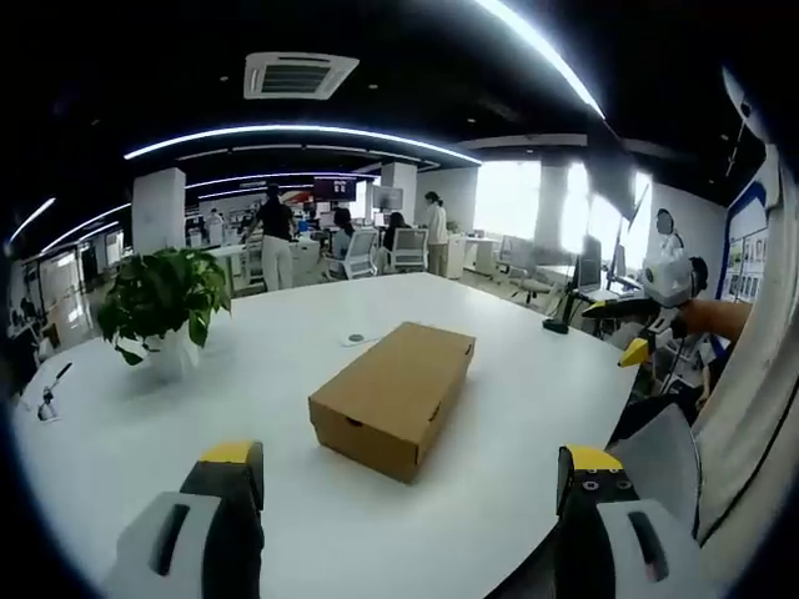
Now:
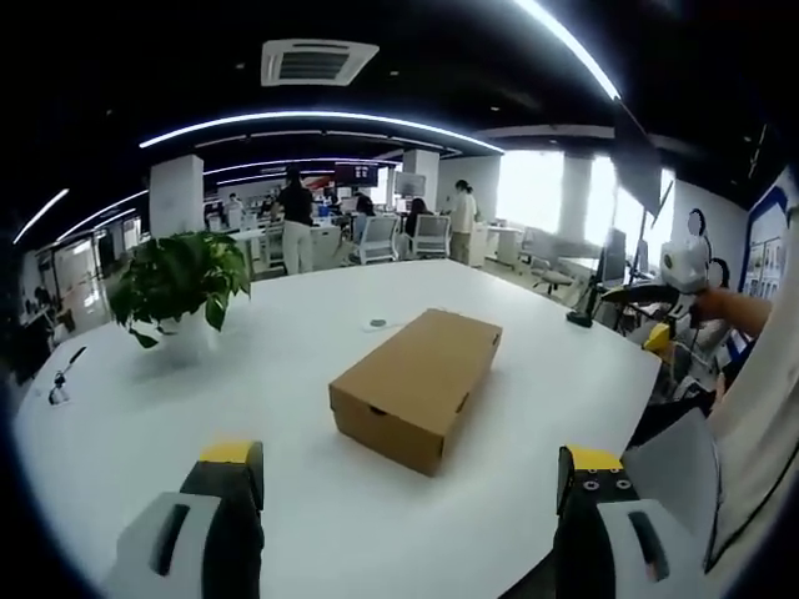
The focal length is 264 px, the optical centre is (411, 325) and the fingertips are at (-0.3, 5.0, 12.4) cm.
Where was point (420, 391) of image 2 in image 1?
[394, 402]
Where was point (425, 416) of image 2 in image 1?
[399, 425]
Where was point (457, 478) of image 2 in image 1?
[434, 484]
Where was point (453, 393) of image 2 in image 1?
[426, 403]
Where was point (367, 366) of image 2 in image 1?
[344, 379]
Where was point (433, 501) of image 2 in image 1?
[412, 506]
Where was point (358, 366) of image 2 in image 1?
[336, 379]
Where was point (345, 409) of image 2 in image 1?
[324, 422]
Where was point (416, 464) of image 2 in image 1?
[393, 472]
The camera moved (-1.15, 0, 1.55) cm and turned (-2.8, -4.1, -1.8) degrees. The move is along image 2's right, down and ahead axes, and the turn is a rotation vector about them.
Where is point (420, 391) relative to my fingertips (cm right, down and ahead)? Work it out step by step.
In image 1: (394, 402)
Lens distortion: small
Without the rotation = (394, 402) rotated by (2.8, 4.1, 1.8) degrees = (411, 388)
Disparity in x = 411 - 420 = -9 px, too small to triangulate
Depth ≈ 31.3 cm
Right of the camera = (x - centre x) · depth / focal length = (420 - 411) · 31.3 / 264 = 1.1 cm
Down from the camera = (y - centre y) · depth / focal length = (391 - 325) · 31.3 / 264 = 7.8 cm
Offset = (right, down, depth) - fingertips = (1.1, 7.8, 31.3) - (-0.3, 5.0, 12.4) = (1.4, 2.8, 18.9) cm
Between the fingers? no
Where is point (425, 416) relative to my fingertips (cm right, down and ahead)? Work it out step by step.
In image 1: (399, 425)
Lens distortion: too large to triangulate
Depth ≈ 27.5 cm
Right of the camera ≈ 1.5 cm
Down from the camera ≈ 9.9 cm
Offset = (right, down, depth) - fingertips = (1.5, 9.9, 27.5) - (-0.3, 5.0, 12.4) = (1.8, 4.9, 15.1) cm
Between the fingers? no
